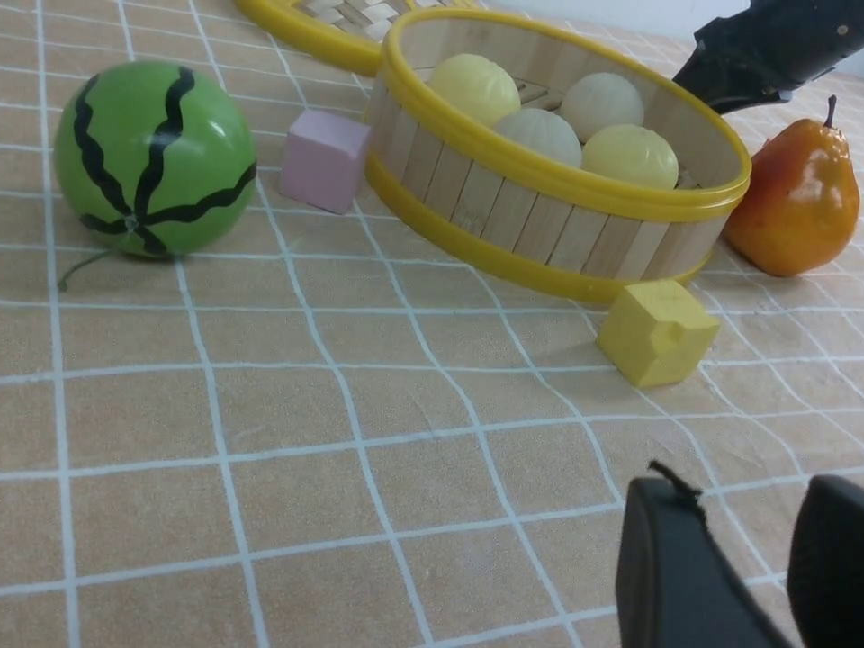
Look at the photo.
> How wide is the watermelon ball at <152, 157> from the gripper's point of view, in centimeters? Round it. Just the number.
7
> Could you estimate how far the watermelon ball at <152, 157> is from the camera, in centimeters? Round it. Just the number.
29
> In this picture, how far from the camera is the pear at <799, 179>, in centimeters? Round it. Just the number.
47
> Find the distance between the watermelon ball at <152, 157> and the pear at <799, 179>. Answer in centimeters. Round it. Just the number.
36
